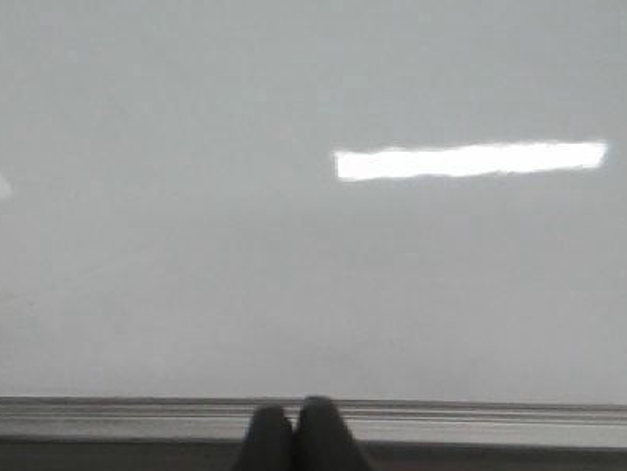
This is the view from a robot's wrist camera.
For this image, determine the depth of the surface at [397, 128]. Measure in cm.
Estimated at 31.5 cm.
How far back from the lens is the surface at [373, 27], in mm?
Close to 313 mm.
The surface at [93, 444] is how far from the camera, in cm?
The depth is 33.9 cm.
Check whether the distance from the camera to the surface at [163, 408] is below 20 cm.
No
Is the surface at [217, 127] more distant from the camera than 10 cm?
Yes
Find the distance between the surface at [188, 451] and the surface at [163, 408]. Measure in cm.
It's about 2.2 cm.
